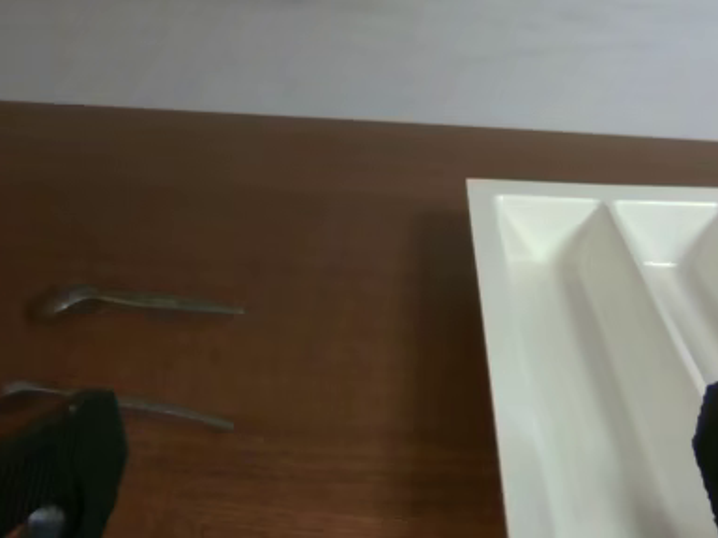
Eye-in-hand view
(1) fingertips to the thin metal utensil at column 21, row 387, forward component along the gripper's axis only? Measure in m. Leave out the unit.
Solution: 0.166
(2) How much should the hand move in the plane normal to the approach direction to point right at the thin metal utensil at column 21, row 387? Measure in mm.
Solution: left 203 / down 150
